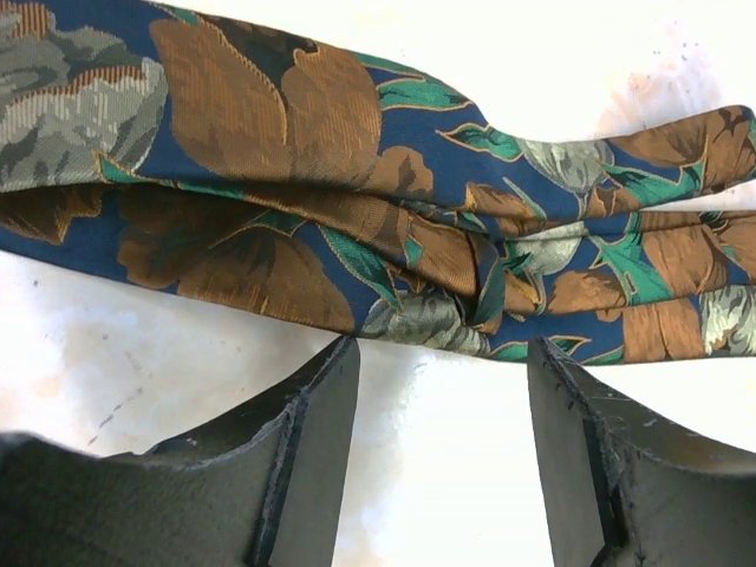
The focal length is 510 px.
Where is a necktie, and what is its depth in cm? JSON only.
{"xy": [199, 156], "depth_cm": 11.5}
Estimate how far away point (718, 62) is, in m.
0.284
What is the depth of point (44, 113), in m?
0.106
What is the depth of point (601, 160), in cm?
21.2
